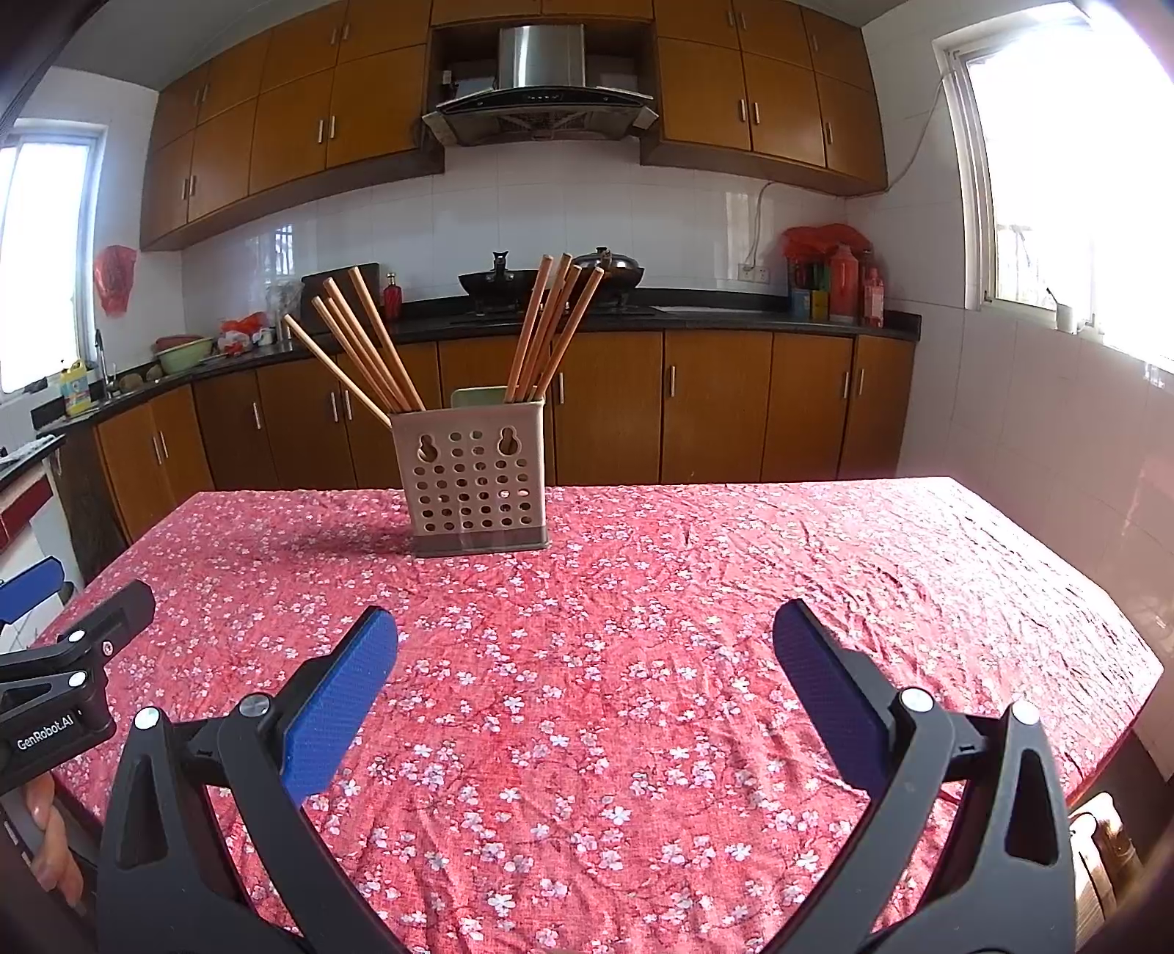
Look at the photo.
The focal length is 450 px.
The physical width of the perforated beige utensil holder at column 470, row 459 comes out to 0.129 meters.
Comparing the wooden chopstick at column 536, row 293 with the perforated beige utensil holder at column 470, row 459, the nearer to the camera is the wooden chopstick.
